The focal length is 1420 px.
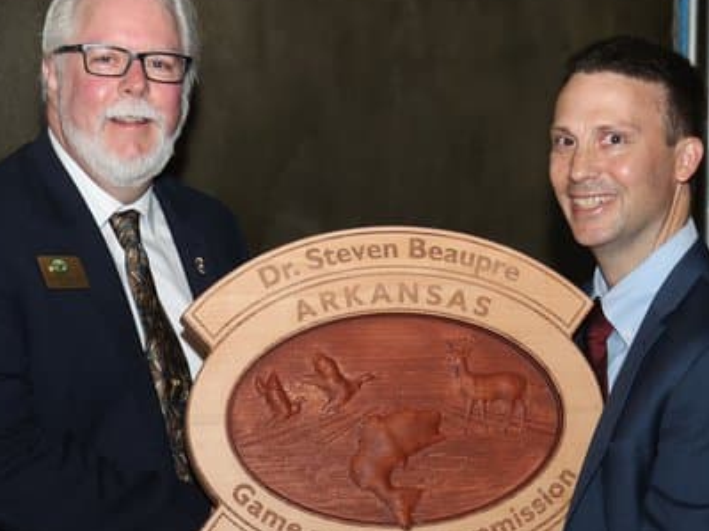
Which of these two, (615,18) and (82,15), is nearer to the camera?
(82,15)

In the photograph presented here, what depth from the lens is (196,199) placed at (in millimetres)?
2328

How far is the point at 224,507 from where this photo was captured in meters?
1.77

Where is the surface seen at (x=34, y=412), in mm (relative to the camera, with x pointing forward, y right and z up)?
(1878, -426, -196)

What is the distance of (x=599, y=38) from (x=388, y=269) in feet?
5.65

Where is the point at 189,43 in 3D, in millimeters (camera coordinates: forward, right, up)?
(2111, -245, 329)

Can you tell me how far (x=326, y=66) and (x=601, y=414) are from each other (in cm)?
156

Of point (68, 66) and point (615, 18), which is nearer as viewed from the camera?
point (68, 66)

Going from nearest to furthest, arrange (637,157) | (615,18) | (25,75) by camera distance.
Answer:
1. (637,157)
2. (25,75)
3. (615,18)

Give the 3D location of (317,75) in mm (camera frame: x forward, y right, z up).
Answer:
(3143, -82, 419)

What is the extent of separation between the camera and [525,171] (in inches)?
131

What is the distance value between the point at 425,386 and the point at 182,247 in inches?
21.6

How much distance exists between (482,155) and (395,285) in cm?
151

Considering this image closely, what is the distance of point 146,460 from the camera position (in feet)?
6.26

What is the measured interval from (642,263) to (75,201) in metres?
0.80

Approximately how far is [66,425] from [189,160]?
4.14 feet

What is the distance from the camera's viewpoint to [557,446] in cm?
181

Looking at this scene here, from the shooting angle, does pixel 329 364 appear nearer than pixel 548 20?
Yes

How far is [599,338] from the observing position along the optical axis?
1874mm

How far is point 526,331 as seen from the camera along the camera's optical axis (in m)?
1.82

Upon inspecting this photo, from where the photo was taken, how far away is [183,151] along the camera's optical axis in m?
3.08

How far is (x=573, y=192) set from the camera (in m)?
1.77

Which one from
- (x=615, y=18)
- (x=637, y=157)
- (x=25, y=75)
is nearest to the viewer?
(x=637, y=157)
